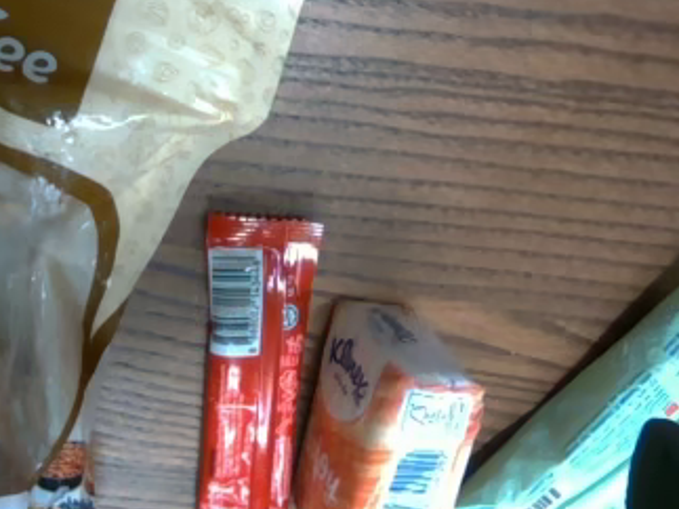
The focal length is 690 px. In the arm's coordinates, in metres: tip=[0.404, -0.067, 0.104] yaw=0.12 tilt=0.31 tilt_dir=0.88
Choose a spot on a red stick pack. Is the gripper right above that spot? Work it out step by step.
Red stick pack: pixel (259, 247)
Spot straight below the gripper: (174, 240)
Offset right in the picture ≈ 0.023 m
Offset up in the picture ≈ 0.000 m
Picture right, in the arm's axes = (cos(yaw), sin(yaw)) = (cos(0.12), sin(0.12)) = (0.993, 0.120)
Picture up, in the arm's axes = (-sin(yaw), cos(yaw)) = (-0.120, 0.993)
Move = offset right * picture right + offset up * picture up = 0.023 * (0.993, 0.120) + 0.000 * (-0.120, 0.993) = (0.023, 0.003) m
Target = tip + move = (0.404, -0.067) + (0.023, 0.003) = (0.427, -0.064) m
Length of the move = sqrt(0.023^2 + 0.003^2) = 0.023 m
Lined up (within 0.02 m)? 0.023 >= 0.02, so no
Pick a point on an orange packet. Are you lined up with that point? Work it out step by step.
Orange packet: pixel (396, 413)
Spot straight below the gripper: (174, 240)
Offset right in the picture ≈ 0.049 m
Offset up in the picture ≈ -0.033 m
Picture right, in the arm's axes = (cos(yaw), sin(yaw)) = (cos(0.12), sin(0.12)) = (0.993, 0.120)
Picture up, in the arm's axes = (-sin(yaw), cos(yaw)) = (-0.120, 0.993)
Move = offset right * picture right + offset up * picture up = 0.049 * (0.993, 0.120) + (-0.033) * (-0.120, 0.993) = (0.053, -0.027) m
Target = tip + move = (0.404, -0.067) + (0.053, -0.027) = (0.457, -0.094) m
Length of the move = sqrt(0.053^2 + (-0.027)^2) = 0.059 m
Lined up (within 0.02 m)? 0.059 >= 0.02, so no
